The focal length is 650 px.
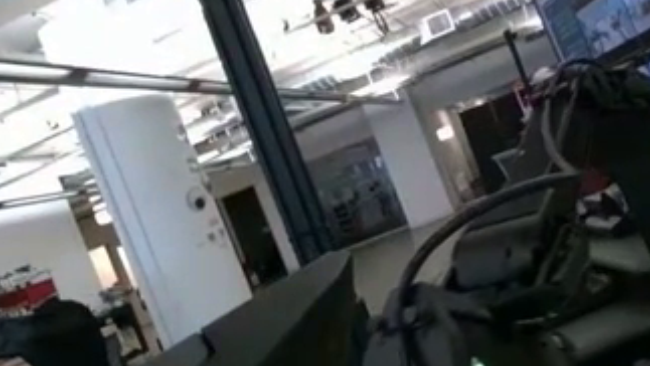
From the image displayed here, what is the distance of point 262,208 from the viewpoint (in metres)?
5.22

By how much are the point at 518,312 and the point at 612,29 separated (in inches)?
40.04

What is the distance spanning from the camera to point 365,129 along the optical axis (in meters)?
5.45

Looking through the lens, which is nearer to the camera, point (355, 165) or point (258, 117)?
point (258, 117)

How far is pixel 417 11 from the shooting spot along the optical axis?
519.9cm

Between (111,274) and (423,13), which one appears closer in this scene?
(423,13)

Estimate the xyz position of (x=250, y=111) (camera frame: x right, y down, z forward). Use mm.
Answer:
(-73, -74, 703)

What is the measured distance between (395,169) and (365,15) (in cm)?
126.6

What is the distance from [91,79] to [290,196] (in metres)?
3.36

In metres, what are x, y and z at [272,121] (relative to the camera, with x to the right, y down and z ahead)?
(-0.051, -0.064, 0.699)

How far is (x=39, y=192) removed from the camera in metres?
5.69

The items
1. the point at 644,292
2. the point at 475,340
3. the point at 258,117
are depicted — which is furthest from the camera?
the point at 644,292

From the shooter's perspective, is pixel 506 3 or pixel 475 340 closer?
pixel 475 340

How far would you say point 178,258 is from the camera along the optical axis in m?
4.03

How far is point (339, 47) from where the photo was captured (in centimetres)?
522.4

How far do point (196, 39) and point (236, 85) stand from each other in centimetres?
379.6

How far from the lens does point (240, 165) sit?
5248mm

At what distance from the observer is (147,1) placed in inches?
149.03

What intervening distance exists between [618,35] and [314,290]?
1.24 metres

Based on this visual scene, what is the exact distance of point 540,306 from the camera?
32.8 cm

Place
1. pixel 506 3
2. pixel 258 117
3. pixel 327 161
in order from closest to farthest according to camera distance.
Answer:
pixel 258 117, pixel 506 3, pixel 327 161

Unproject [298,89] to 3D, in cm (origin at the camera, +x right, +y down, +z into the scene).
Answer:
(-18.6, -74.4, 531.4)

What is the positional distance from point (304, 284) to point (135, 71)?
4213 millimetres
